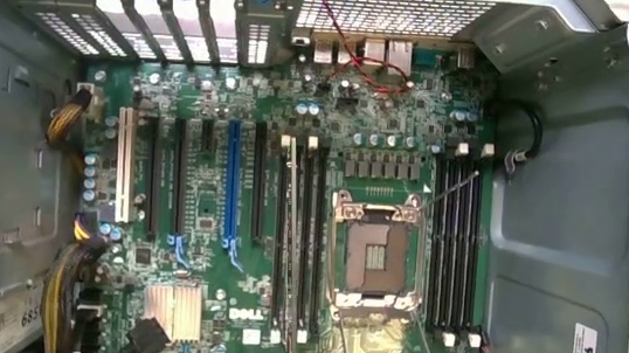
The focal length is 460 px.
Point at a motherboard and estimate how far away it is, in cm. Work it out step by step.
Pixel: (215, 161)
Edge pixels: (102, 234), (487, 232)
Size in pixels = √((487 − 102)² + (234 − 232)²) = 385 px
Actual size ≈ 30.5 cm
Depth = focal length × actual size / size in pixels = 460 × 30.5 / 385 = 36.4 cm
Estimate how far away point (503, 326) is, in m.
0.35
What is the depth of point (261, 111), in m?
0.36
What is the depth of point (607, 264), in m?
0.25
